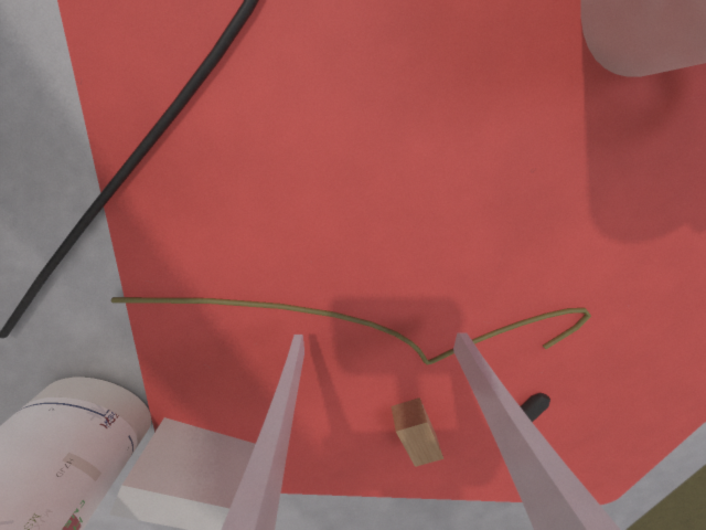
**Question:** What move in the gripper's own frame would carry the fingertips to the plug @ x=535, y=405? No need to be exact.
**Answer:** right by 12 cm, then down by 8 cm, then forward by 1 cm

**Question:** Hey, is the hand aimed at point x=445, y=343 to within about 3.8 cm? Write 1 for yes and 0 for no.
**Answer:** 0

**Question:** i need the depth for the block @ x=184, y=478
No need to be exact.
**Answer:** about 17 cm

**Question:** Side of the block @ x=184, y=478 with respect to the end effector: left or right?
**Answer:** left

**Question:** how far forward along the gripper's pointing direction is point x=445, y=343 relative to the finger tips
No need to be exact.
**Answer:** about 2 cm

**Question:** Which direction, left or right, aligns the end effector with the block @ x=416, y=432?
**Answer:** right

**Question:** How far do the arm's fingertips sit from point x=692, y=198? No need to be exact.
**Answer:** about 18 cm

